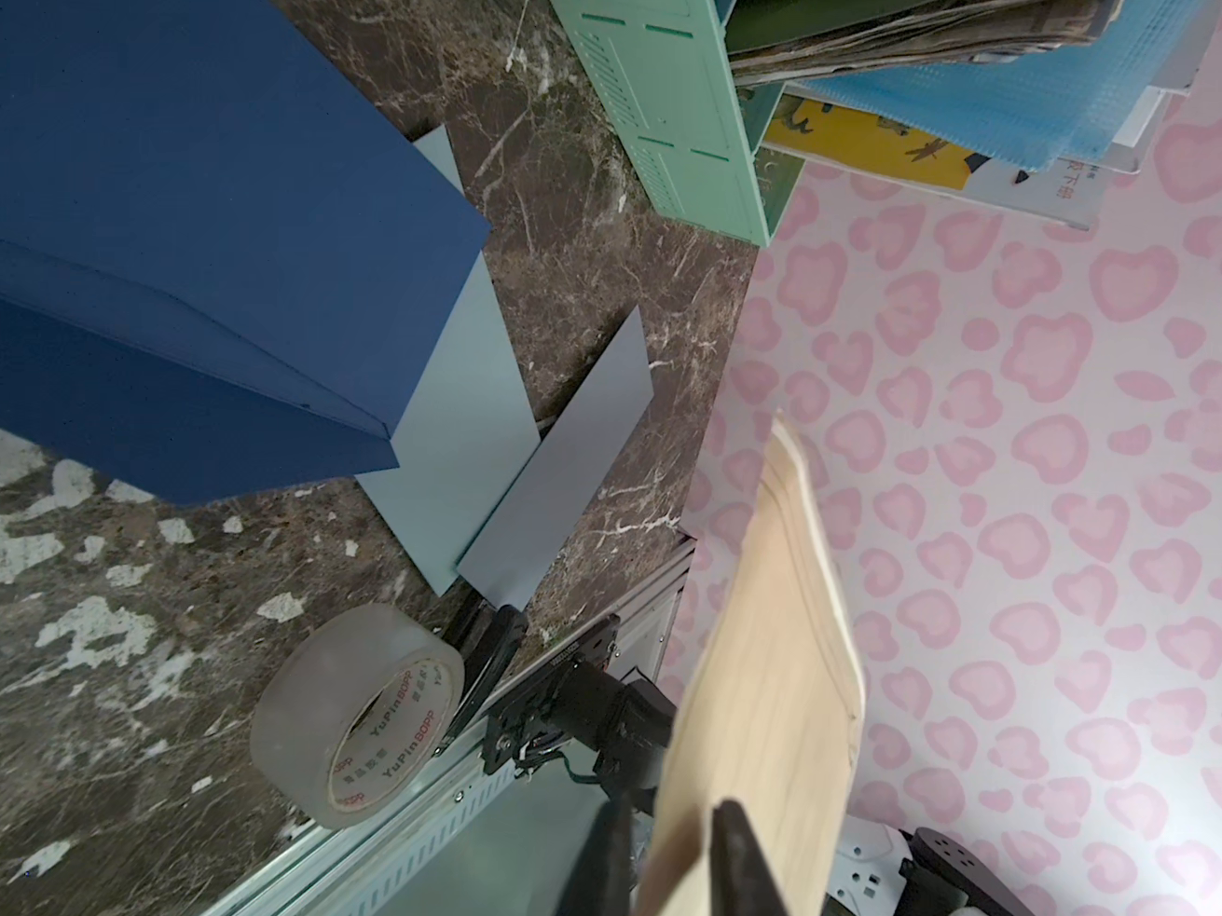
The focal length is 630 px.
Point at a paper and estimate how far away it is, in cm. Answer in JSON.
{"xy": [506, 562], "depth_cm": 43.3}
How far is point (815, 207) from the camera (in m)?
0.729
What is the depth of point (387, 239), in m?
0.261
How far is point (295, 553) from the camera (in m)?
0.286
